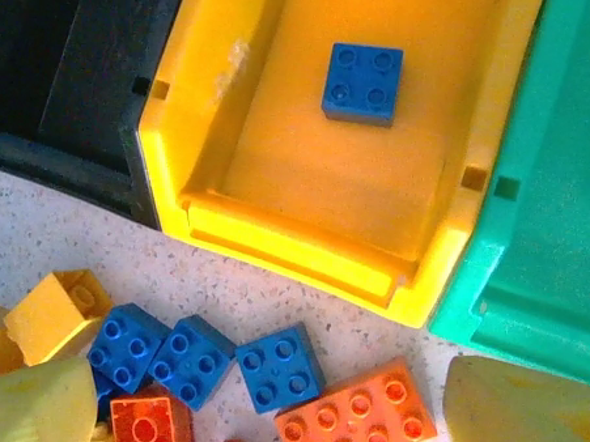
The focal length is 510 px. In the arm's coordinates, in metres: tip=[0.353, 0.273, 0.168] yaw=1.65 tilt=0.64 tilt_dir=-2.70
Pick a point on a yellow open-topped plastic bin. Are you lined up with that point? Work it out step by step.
Yellow open-topped plastic bin: at (183, 84)
Spot straight below the gripper: (352, 309)
Offset right in the picture: about -0.053 m
Offset up in the picture: about 0.089 m
Picture right, in the arm's axes = (cos(yaw), sin(yaw)) = (cos(1.65), sin(1.65)) = (-0.079, 0.997)
Picture up, in the arm's axes = (-sin(yaw), cos(yaw)) = (-0.997, -0.079)
Move = offset right * picture right + offset up * picture up = -0.053 * (-0.079, 0.997) + 0.089 * (-0.997, -0.079) = (-0.085, -0.060) m
Goal = tip + move = (0.353, 0.273) + (-0.085, -0.060) = (0.268, 0.213) m
Length of the move = sqrt((-0.085)^2 + (-0.060)^2) = 0.104 m
Lined up (within 0.02 m)? 0.104 >= 0.02, so no
